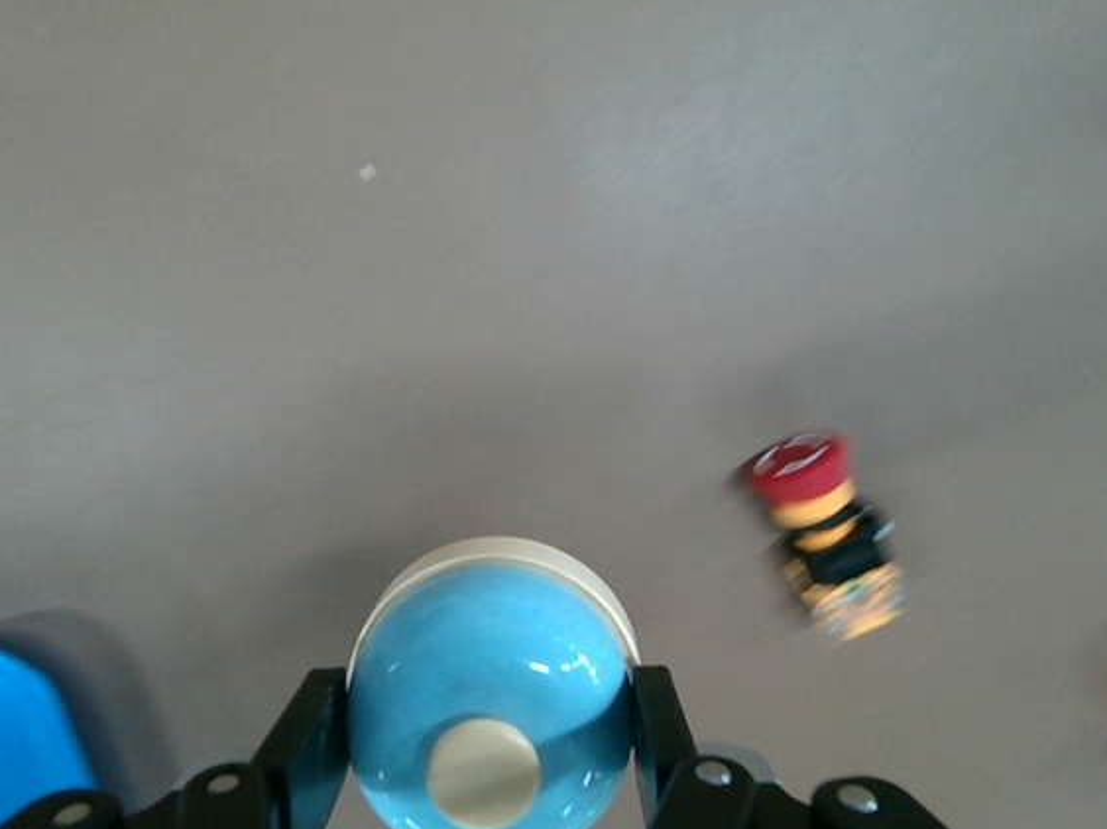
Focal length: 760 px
**Imagine showing someone this image flipped left-to-right; which object would they see farther left, the red-capped button at (822, 523) or the blue bell?
A: the blue bell
B: the red-capped button**
B

**After rotating the frame by 180°, which direction from the blue bell, left or right, would you look to find the red-capped button at (822, 523)?
A: left
B: right**
A

**Which of the red-capped button at (822, 523) or the blue bell survives longer if the picture is cropped downward from its top?
A: the blue bell
B: the red-capped button**
A

**A helper must lay a rope straight from the camera to one object. Which requires the longest rope, the blue bell or the red-capped button at (822, 523)?
A: the red-capped button
B: the blue bell**
A

**Consider two claims. First: the blue bell is farther from the lens than the red-capped button at (822, 523). Second: the red-capped button at (822, 523) is farther from the lens than the blue bell. Which one is correct, the second claim or the first claim?
A: the first claim
B: the second claim**
B

